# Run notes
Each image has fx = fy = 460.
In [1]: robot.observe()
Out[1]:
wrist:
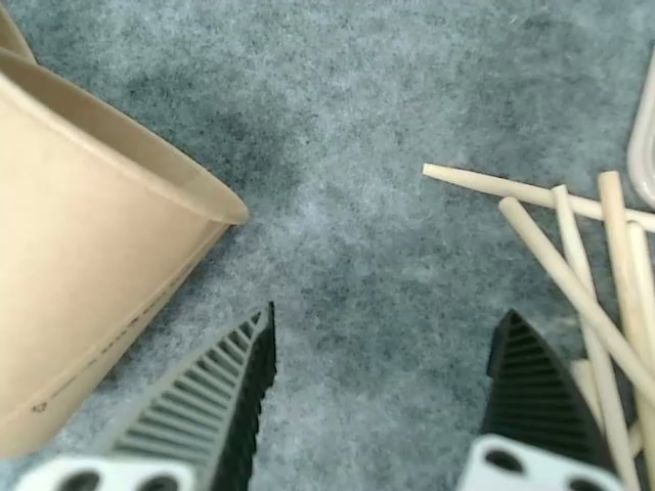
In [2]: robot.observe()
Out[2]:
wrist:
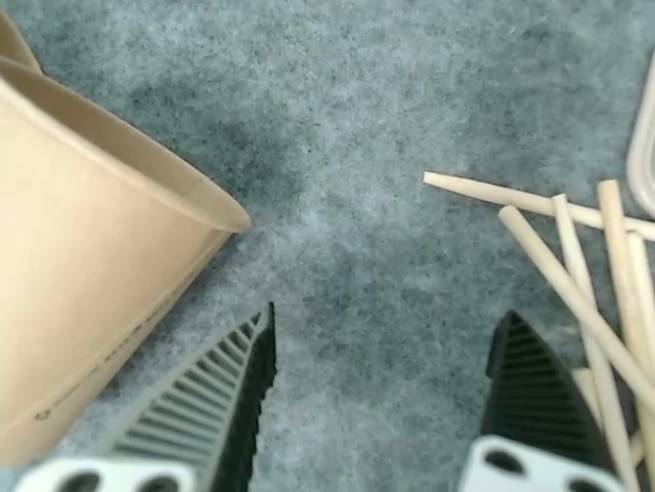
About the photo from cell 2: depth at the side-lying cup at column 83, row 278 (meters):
0.093
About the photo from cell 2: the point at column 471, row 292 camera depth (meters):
0.150
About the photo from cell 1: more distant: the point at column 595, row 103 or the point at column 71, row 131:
point at column 595, row 103
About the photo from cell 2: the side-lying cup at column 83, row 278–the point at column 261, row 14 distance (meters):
0.126
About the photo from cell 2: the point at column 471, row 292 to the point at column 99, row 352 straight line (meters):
0.108
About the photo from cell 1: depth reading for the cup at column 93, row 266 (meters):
0.092
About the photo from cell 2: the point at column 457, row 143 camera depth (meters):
0.159
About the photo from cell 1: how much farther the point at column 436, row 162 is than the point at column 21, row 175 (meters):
0.073
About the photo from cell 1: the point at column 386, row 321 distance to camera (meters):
0.150
